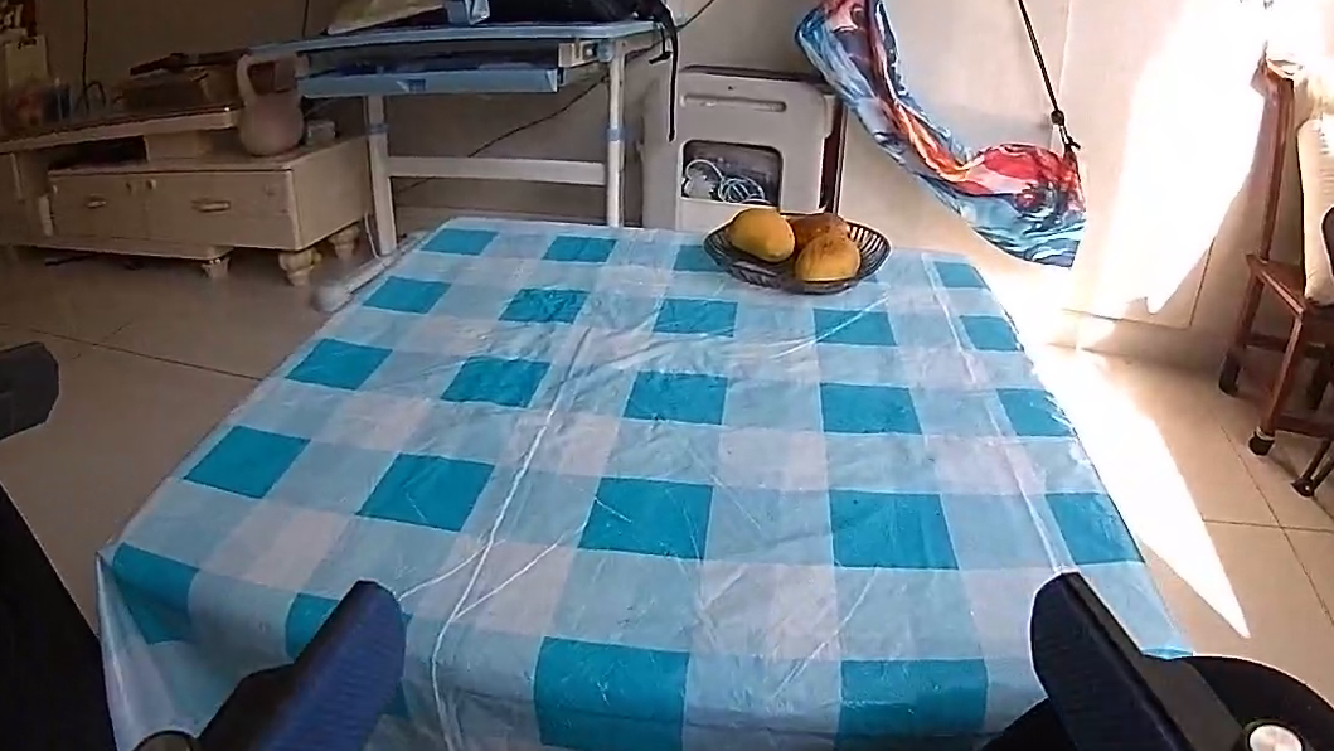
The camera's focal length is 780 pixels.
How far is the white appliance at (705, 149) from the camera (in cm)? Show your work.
True size ≈ 35.4 cm
Edge pixels: (642, 144), (822, 159)
Apparent size = sqrt((822 - 642)^2 + (159 - 144)^2) = 181 px
Depth = focal length * true size / apparent size = 780 * 35.4 / 181 = 152.6 cm
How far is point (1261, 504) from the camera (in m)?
1.047
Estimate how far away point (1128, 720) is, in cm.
7.8
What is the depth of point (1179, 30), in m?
1.170
